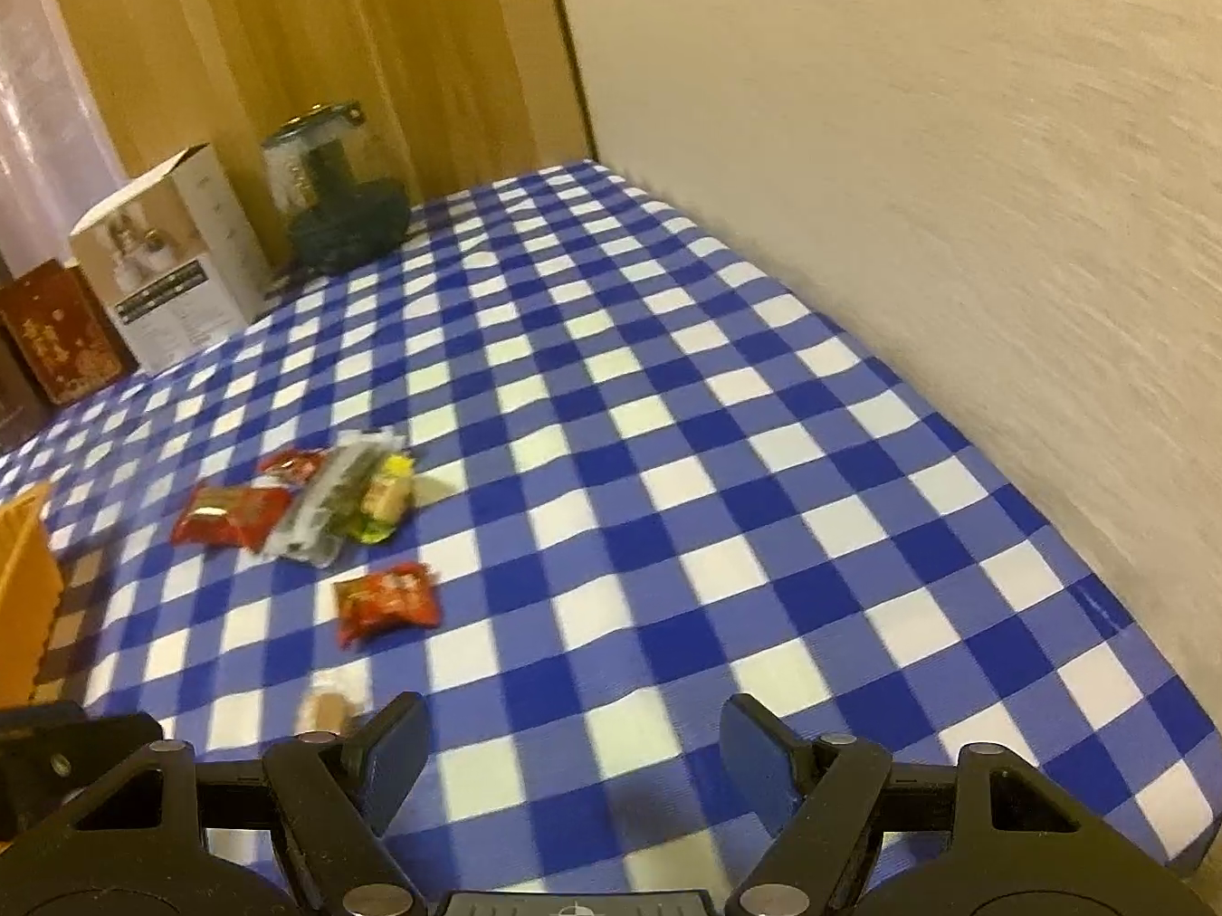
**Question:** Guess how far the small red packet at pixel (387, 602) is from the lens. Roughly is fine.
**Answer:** 28 centimeters.

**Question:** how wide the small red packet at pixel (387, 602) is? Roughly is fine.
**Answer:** The small red packet at pixel (387, 602): about 3 centimeters.

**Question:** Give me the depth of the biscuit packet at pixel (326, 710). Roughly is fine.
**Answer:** Estimated at 25 centimeters.

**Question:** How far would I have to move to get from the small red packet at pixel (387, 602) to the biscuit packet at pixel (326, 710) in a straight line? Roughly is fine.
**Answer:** It comes to 5 centimeters.

